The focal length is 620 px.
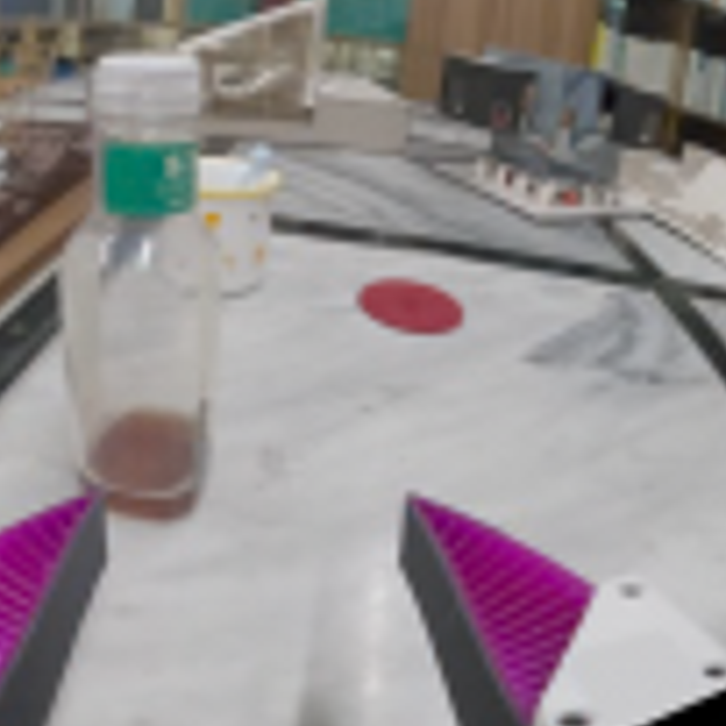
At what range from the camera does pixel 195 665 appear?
0.222 metres

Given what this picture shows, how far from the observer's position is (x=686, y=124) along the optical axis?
8.728 feet

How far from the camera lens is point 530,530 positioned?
321 mm

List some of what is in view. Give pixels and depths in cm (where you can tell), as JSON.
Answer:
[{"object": "clear plastic bottle", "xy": [145, 281]}, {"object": "white marbled table", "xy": [352, 473], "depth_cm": 34.1}, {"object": "flat red disc", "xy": [409, 309], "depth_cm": 51.9}]

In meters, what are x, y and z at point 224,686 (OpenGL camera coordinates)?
(-0.048, -0.129, -0.216)

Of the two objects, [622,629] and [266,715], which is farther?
[266,715]

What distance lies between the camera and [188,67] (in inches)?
7.97

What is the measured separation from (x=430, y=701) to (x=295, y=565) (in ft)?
0.302

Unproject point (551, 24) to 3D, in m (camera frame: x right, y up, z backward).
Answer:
(0.791, 1.266, -2.097)

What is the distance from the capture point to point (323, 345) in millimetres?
450

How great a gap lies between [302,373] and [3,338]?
0.691 ft

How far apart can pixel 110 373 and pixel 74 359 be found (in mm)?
18

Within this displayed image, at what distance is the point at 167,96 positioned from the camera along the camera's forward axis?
19.9 centimetres

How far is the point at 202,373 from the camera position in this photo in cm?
25.6

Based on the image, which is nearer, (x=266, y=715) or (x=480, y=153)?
(x=266, y=715)

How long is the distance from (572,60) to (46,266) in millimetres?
2308

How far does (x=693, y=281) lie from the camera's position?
27.74 inches

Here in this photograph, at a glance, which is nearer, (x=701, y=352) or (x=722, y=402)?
(x=722, y=402)
